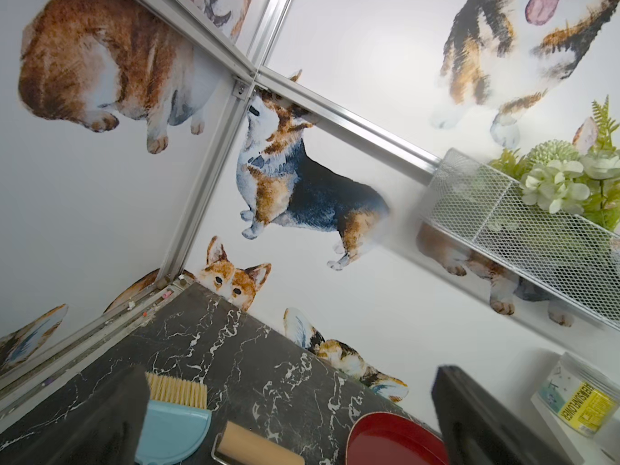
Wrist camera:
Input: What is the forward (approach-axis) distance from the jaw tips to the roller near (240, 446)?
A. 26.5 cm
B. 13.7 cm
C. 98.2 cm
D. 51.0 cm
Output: B
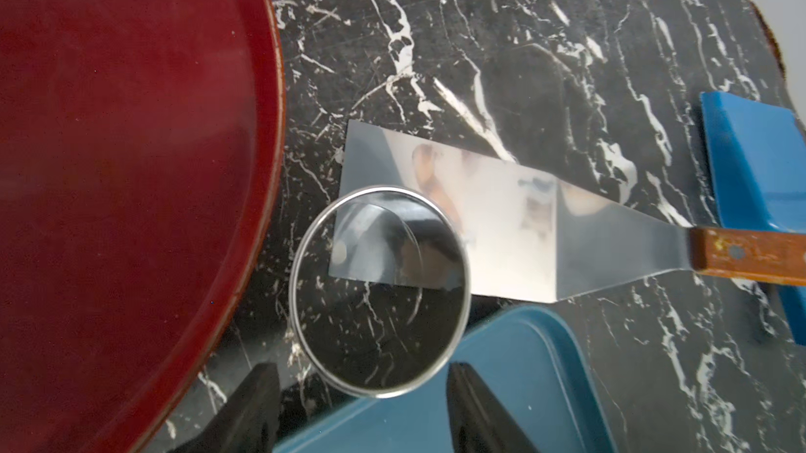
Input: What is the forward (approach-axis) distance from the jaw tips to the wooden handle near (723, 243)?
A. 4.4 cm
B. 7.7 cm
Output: B
